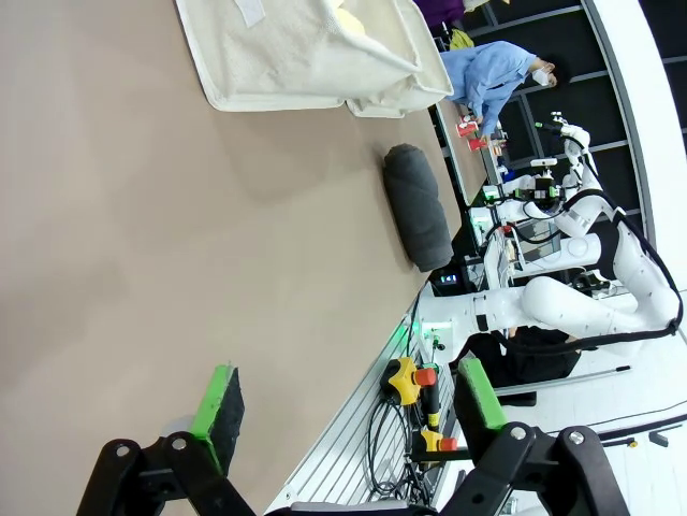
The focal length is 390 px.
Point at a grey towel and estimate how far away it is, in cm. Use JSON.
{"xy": [419, 203], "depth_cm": 60.8}
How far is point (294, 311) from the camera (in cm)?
36.6
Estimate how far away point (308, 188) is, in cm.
42.8
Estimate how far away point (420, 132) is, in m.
0.930
